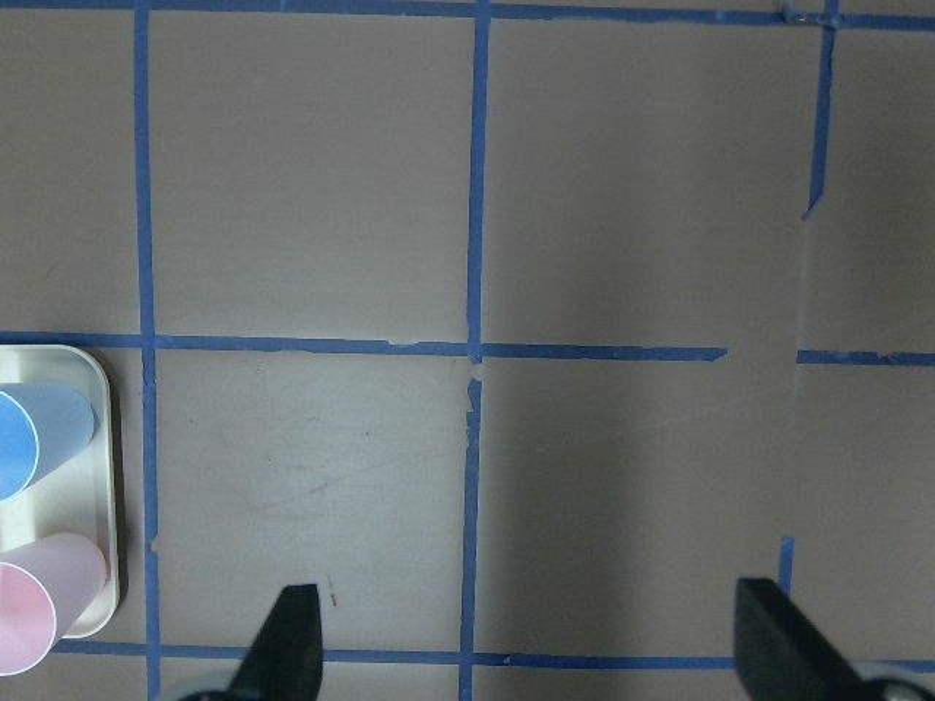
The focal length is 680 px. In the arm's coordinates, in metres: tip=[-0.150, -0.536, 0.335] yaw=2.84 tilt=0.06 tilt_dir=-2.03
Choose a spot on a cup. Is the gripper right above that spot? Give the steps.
Cup: pixel (53, 576)
Spot straight below the gripper: (488, 405)
Error right in the picture ≈ -0.289 m
Error up in the picture ≈ -0.098 m
Picture right, in the arm's axes = (cos(yaw), sin(yaw)) = (cos(2.84), sin(2.84)) = (-0.955, 0.297)
Picture up, in the arm's axes = (-sin(yaw), cos(yaw)) = (-0.297, -0.955)
Move = error right × picture right + error up × picture up = -0.289 × (-0.955, 0.297) + (-0.098) × (-0.297, -0.955) = (0.305, 0.008) m
New position = tip + move = (-0.150, -0.536) + (0.305, 0.008) = (0.155, -0.528) m
Distance to move = √(0.305² + 0.008²) = 0.305 m
Lined up (within 0.02 m)? 0.305 ≥ 0.02, so no
